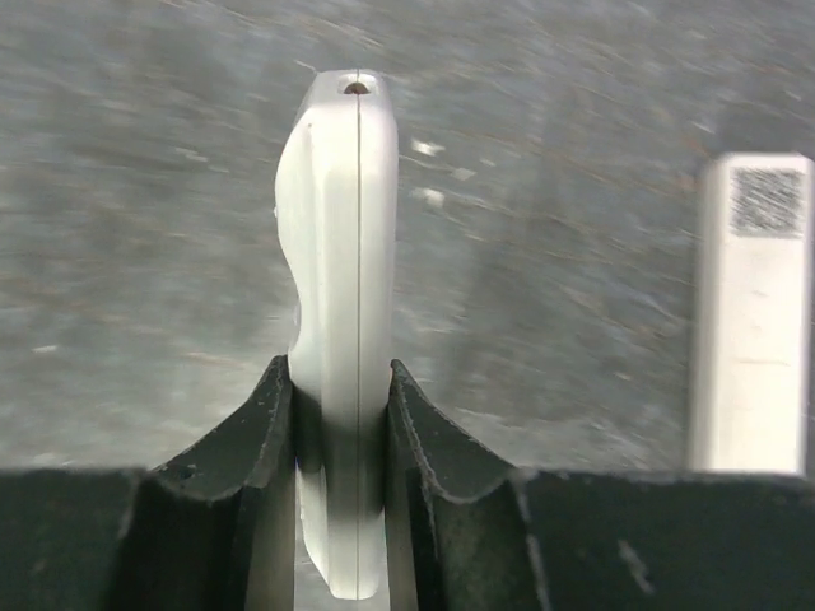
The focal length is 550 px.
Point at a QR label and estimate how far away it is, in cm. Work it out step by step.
Position in the image: (767, 203)
Opposite edges: (767, 169), (767, 237)
Apparent size = 237 - 169 = 68 px
Actual size ≈ 2.8 cm
Depth = focal length · actual size / apparent size = 550 · 2.8 / 68 = 22.6 cm
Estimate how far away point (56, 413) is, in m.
0.297
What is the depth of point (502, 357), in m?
0.263
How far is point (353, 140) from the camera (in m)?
0.086
